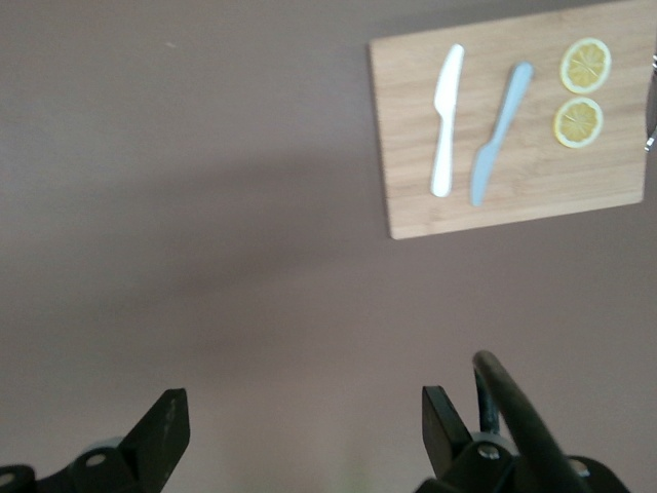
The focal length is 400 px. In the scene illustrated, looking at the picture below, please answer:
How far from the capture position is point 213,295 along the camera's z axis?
1.780 feet

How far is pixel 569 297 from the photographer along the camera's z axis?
0.559m

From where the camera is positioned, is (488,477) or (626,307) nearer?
(488,477)

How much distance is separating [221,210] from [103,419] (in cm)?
37.8

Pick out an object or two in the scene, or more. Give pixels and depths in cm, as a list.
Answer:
- wooden cutting board [513, 123]: 48.0 cm

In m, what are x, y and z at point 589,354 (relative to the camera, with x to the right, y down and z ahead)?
(0.387, 0.159, 0.587)

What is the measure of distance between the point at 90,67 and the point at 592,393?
0.825m

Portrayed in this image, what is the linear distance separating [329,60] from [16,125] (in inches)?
15.07

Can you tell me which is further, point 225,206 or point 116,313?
point 116,313

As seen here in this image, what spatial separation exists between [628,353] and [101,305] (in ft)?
2.518

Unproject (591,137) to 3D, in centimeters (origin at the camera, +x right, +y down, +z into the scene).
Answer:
(32.3, -13.7, 48.7)

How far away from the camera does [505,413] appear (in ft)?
0.344

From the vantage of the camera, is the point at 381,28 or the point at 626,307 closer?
the point at 381,28

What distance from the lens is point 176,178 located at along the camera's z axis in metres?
0.497

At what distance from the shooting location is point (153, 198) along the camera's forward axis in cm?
50.3

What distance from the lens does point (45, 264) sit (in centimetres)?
52.3

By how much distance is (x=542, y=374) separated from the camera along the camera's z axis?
594 millimetres

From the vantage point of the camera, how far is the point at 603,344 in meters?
0.583
